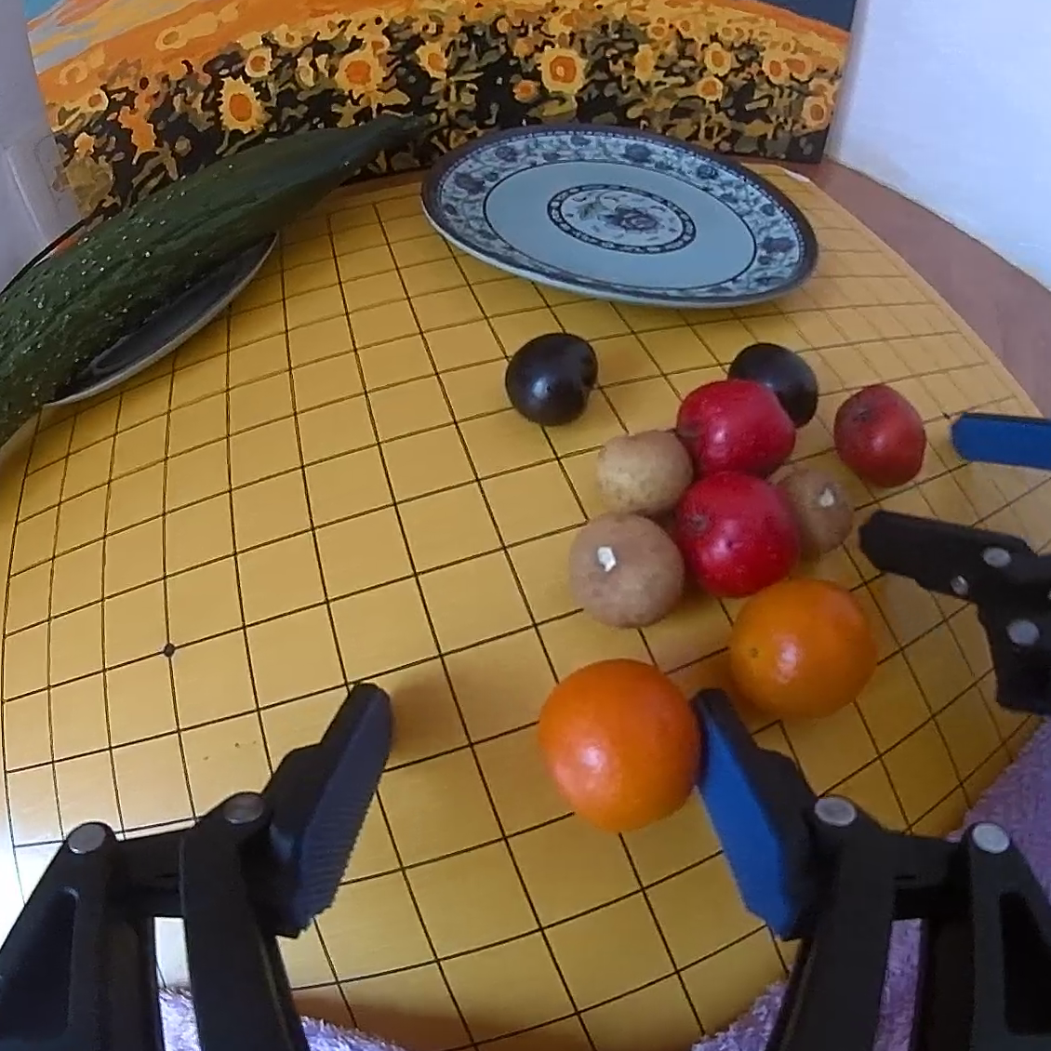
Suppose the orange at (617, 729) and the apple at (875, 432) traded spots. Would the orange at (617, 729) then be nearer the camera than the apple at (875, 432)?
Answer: no
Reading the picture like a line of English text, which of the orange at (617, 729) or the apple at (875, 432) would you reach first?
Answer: the orange
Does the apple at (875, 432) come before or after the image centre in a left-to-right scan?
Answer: after
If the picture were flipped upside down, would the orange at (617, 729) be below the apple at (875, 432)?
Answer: no
